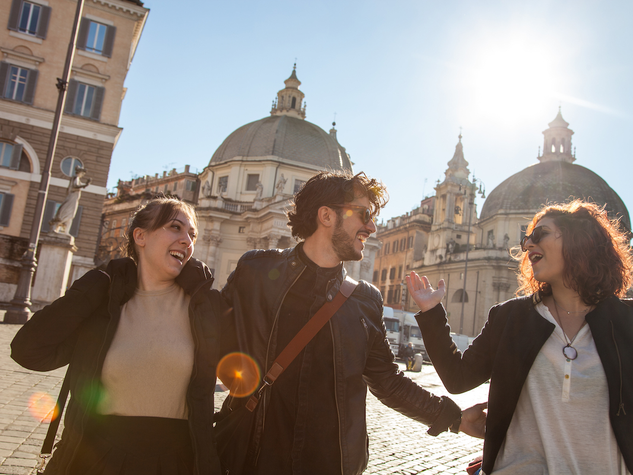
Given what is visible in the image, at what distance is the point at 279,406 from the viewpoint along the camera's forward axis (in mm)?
2674

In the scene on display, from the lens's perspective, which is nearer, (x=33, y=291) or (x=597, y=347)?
(x=597, y=347)

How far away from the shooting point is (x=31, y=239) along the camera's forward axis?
1392 centimetres

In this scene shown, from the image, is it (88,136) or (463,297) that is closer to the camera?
(88,136)

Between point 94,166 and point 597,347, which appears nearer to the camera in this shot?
point 597,347

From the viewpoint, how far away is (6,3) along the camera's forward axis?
1056 inches

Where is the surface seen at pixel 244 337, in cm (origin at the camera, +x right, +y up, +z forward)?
(-40, -55, 283)

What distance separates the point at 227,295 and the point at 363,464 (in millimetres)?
1175

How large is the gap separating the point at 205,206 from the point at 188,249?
4783cm

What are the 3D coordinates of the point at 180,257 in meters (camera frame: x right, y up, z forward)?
(-0.75, -0.11, 2.84)

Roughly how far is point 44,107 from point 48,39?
146 inches

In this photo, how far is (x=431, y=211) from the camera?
76.2m

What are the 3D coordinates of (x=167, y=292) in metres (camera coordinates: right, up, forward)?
(-0.81, -0.30, 2.80)

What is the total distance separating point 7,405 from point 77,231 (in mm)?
23025

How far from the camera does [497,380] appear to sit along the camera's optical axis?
107 inches

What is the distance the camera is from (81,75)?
27.6m

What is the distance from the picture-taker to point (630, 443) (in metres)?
2.37

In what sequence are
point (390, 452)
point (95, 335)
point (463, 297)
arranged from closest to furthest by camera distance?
1. point (95, 335)
2. point (390, 452)
3. point (463, 297)

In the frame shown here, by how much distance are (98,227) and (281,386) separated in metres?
27.4

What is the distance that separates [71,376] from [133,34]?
33.0 m

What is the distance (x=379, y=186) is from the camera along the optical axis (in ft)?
10.7

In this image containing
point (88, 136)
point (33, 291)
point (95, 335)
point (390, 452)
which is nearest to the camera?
point (95, 335)

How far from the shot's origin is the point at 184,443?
2.55 m
